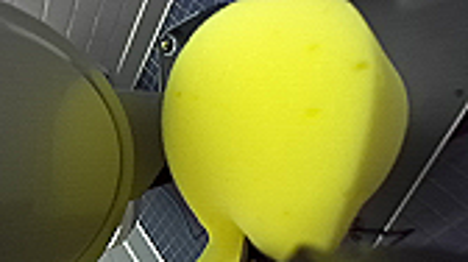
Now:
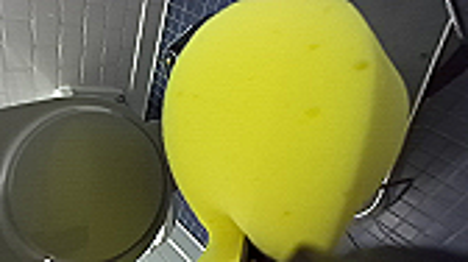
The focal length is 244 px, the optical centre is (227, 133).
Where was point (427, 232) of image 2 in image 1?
out of view
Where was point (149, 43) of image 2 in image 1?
[148, 27]
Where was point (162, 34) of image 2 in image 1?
[165, 20]
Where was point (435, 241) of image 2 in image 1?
out of view
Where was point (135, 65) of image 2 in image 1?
[128, 46]
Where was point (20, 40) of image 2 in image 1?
out of view
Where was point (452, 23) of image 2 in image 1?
out of view
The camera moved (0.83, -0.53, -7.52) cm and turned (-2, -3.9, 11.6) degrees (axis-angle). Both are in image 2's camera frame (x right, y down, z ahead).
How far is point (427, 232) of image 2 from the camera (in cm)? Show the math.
In image 1: out of view, so can't triangulate
Estimated depth ~ 68.6 cm
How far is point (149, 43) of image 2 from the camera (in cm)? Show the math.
In image 1: (148, 27)
Lens distortion: small
Corrected for the turn = (148, 27) rotated by (2, 3.9, -11.6) degrees = (145, 36)
Parallax in y = 36 - 43 = -7 px, too small to triangulate
Estimated depth ~ 104.3 cm
